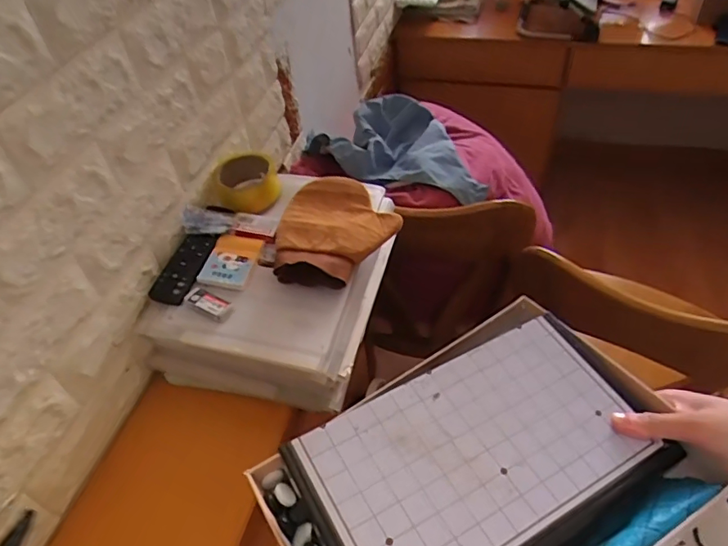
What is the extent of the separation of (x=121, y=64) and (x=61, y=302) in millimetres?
269

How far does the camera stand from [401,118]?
1106 mm

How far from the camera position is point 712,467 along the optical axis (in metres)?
0.406

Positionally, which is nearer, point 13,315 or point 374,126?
point 13,315

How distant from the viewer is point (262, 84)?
36.66 inches

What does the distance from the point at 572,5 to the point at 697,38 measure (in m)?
0.342

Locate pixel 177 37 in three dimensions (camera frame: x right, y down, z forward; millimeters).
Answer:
(-240, -304, 691)

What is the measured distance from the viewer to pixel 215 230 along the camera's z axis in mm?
740

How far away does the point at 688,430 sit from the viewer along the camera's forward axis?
393 mm

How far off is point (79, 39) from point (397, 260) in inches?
24.78

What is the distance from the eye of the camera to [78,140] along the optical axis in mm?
551

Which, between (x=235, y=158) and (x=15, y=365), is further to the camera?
(x=235, y=158)

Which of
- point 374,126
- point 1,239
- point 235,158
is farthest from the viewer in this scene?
point 374,126

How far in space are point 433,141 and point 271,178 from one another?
367 millimetres

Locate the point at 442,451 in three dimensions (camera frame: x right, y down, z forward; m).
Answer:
(0.058, 0.132, 0.395)

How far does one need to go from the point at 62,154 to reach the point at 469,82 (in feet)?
4.584

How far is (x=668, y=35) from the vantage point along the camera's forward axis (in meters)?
1.530

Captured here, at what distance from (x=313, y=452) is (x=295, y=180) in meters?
0.524

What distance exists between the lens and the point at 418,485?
37.7cm

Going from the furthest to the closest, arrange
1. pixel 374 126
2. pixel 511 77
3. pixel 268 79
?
pixel 511 77 > pixel 374 126 > pixel 268 79

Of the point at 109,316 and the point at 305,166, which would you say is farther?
the point at 305,166

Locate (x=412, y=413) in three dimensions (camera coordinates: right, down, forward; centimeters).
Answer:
(3.8, 10.9, 41.5)

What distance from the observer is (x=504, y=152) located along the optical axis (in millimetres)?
1148
